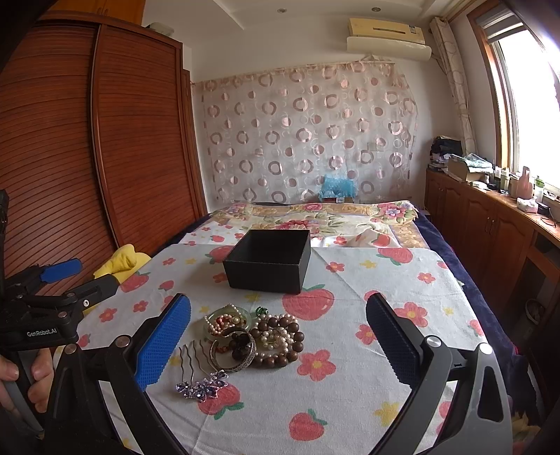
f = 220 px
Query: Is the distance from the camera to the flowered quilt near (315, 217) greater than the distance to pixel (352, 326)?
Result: yes
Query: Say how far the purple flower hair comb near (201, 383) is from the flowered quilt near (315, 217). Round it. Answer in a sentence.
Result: It's about 126 centimeters.
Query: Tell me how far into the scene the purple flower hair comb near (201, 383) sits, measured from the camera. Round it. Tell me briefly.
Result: Approximately 19 centimeters.
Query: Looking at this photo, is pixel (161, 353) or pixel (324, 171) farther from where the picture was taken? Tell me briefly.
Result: Pixel (324, 171).
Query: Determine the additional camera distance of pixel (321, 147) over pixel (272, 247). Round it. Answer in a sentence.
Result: My estimate is 155 centimeters.
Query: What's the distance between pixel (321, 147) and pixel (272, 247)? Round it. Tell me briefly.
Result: About 184 centimeters.
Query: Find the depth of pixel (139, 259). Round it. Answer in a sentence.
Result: Its depth is about 66 centimeters.
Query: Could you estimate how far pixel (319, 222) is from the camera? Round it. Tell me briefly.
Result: 130 centimeters, roughly.
